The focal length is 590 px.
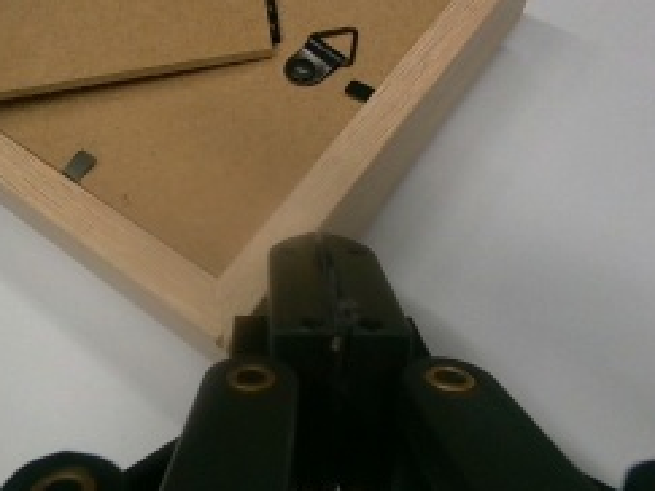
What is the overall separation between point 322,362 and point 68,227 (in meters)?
0.06

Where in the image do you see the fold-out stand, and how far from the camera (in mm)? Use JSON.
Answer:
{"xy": [92, 28], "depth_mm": 132}

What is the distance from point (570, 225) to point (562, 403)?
0.04 m

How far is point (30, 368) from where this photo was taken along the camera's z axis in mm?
124

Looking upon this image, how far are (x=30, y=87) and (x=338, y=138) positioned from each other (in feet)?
0.23

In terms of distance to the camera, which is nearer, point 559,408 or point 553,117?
point 559,408

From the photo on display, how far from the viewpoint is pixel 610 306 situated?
132 millimetres

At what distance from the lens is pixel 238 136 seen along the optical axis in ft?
0.40

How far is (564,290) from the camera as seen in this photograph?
0.438 ft

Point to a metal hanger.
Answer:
(327, 55)

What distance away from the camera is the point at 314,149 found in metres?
0.12

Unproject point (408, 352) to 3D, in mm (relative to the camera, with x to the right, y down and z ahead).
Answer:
(10, 13, 75)

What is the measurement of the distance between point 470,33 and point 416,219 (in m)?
0.04

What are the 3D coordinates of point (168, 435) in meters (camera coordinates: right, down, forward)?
(-0.033, 0.039, 0.118)

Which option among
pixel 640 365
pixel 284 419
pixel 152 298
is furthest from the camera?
pixel 640 365

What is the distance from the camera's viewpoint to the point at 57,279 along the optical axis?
0.14m

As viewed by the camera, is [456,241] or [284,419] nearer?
[284,419]

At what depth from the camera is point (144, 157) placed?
0.12 metres

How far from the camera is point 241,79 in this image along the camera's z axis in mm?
129
